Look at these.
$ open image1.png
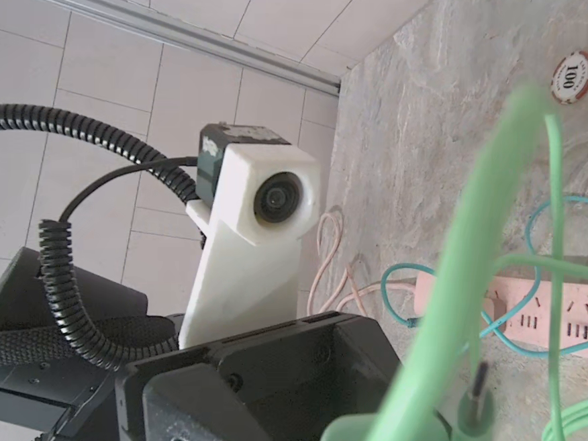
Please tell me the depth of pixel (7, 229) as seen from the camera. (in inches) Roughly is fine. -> about 31 inches
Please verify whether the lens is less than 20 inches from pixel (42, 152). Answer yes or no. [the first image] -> no
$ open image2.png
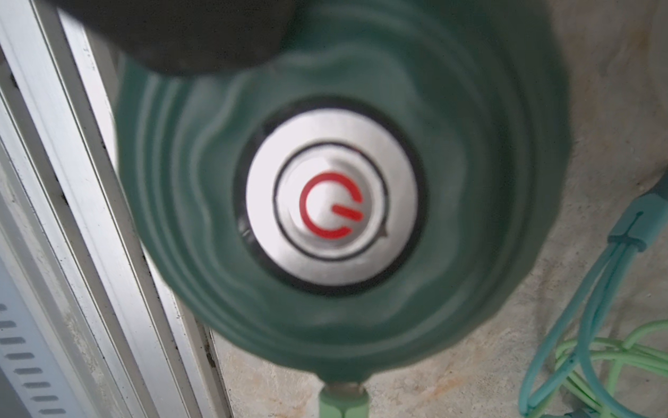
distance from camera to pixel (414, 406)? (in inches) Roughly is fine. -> about 8 inches
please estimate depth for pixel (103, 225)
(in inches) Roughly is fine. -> about 7 inches
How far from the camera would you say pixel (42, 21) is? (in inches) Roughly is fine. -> about 6 inches
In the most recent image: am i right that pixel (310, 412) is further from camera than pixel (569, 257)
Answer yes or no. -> yes
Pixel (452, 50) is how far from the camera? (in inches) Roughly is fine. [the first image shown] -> about 20 inches
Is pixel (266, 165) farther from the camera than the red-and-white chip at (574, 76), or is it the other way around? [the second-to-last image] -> the red-and-white chip at (574, 76)
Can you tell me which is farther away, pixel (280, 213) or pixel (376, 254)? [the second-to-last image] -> pixel (376, 254)
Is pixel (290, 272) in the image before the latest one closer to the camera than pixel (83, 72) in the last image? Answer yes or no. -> no
